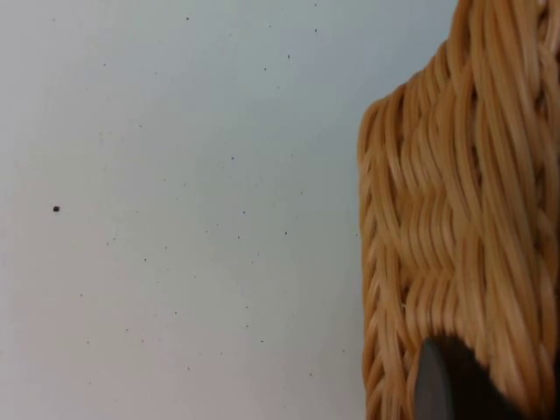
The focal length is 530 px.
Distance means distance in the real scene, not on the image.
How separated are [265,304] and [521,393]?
0.161 meters

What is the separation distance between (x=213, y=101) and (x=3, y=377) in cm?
14.2

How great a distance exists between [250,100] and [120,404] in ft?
0.470

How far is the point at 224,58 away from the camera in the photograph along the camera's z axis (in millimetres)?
251

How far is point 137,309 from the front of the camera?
229mm

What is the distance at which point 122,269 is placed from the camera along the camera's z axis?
9.05 inches

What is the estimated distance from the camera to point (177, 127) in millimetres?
254

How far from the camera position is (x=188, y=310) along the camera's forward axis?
0.239m

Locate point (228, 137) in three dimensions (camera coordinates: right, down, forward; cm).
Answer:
(-2.5, -3.8, 24.6)

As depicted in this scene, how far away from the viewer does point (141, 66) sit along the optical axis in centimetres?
25.3

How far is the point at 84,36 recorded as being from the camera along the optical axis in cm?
24.4

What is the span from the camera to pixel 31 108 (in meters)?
0.227

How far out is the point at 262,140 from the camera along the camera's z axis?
0.248m

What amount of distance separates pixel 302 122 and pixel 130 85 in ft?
0.266

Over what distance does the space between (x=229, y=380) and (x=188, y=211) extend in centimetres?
7.8

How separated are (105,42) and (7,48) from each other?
0.041 meters

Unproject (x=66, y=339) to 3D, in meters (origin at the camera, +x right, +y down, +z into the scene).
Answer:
(-0.086, 0.047, 0.214)

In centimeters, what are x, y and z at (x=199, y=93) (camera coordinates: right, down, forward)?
(-3.9, -5.8, 24.9)
